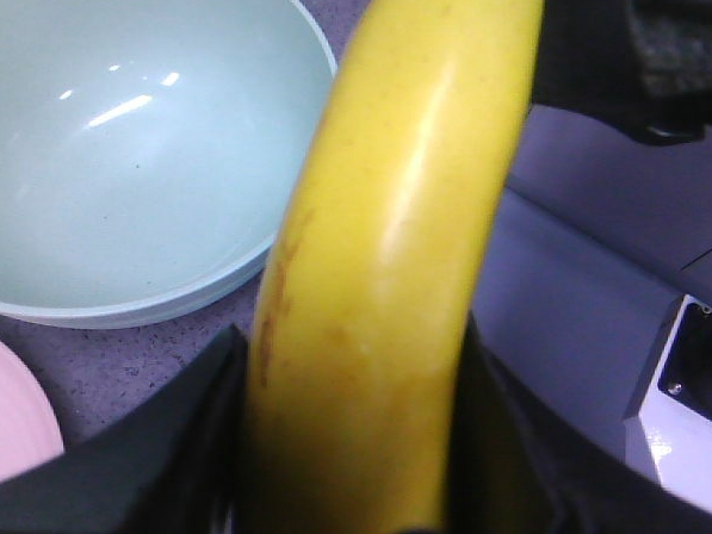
**Question:** How far from the camera would you say point (434, 26) is (centimeters)? Roughly is fine. Just the number.
**Answer:** 10

**Question:** Point (357, 345) is less than 20 cm from camera, true? Yes or no?
**Answer:** Yes.

**Question:** Is it the case that point (224, 200) is closer to the camera than point (385, 113)? Yes or no?
**Answer:** No.

